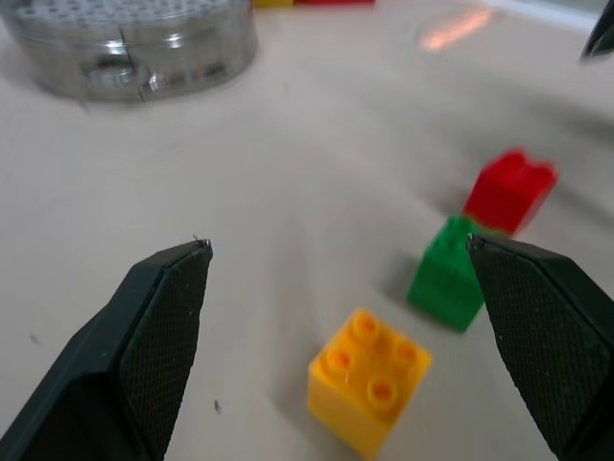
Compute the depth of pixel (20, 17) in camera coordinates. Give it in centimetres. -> 26
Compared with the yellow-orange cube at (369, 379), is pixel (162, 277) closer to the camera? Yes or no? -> Yes.
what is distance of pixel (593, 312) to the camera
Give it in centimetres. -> 6
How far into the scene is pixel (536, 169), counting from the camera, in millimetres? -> 188
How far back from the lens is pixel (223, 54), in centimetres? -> 31
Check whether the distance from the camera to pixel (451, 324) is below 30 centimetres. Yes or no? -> Yes.
